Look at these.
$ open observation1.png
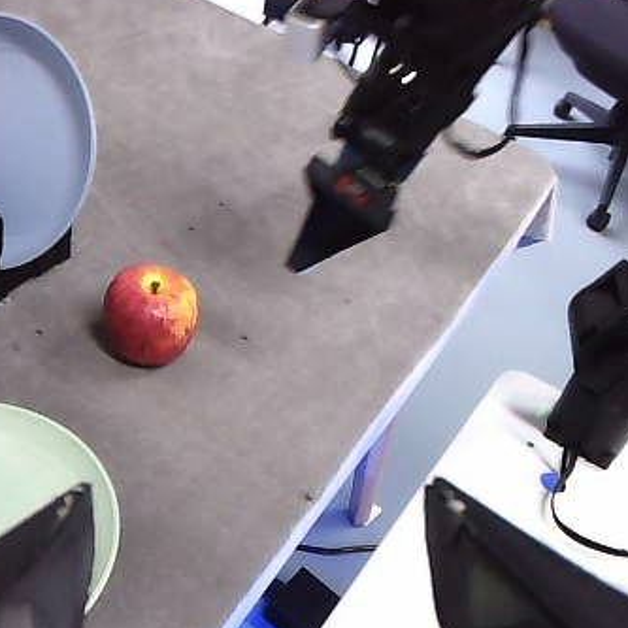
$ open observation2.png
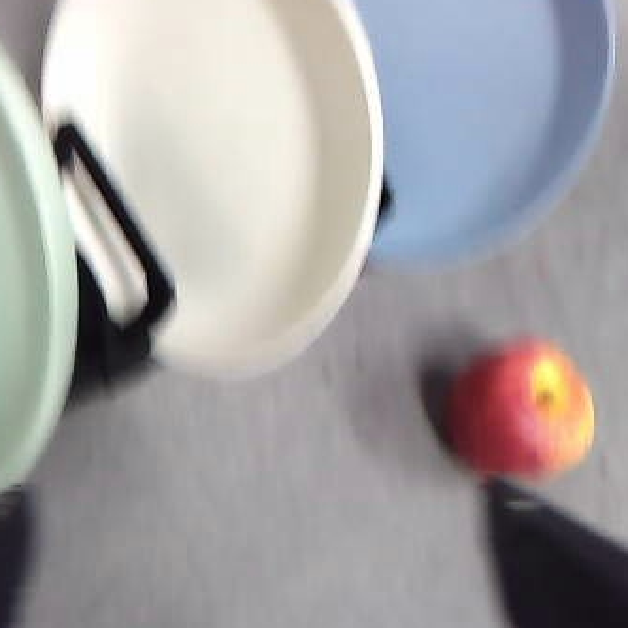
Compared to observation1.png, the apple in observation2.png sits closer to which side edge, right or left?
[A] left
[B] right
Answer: B
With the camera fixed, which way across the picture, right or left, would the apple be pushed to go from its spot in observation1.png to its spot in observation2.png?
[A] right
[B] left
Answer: A
